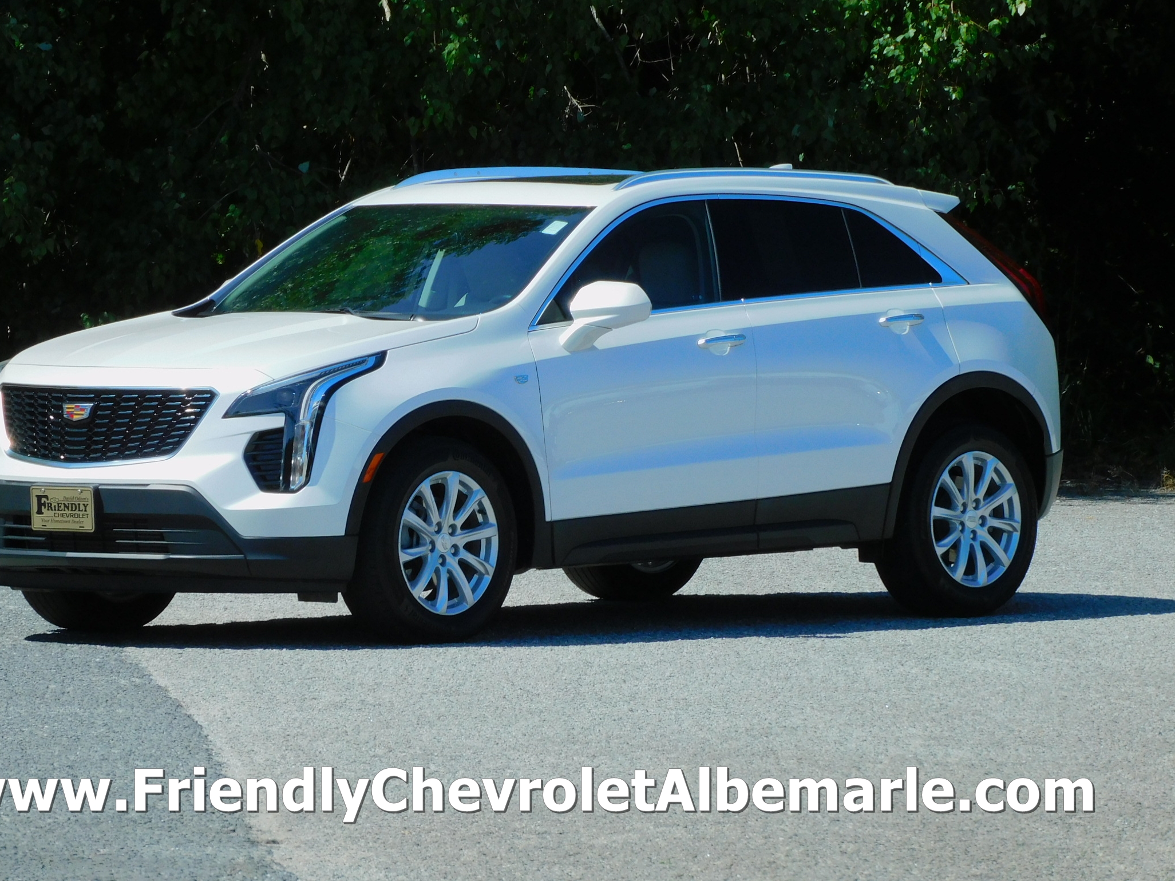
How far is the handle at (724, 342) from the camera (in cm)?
3611.1
